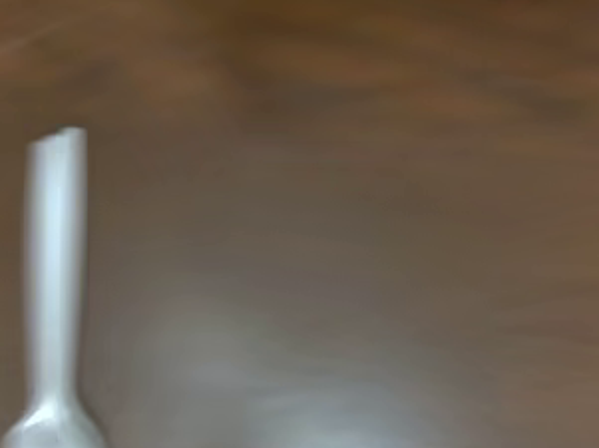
Input: Find the true width of the white handle.
Output: 2.1 cm
Input: The white handle, length end to end?
A) 7.2 cm
B) 10.2 cm
C) 5.1 cm
D) 14.4 cm
Output: B) 10.2 cm
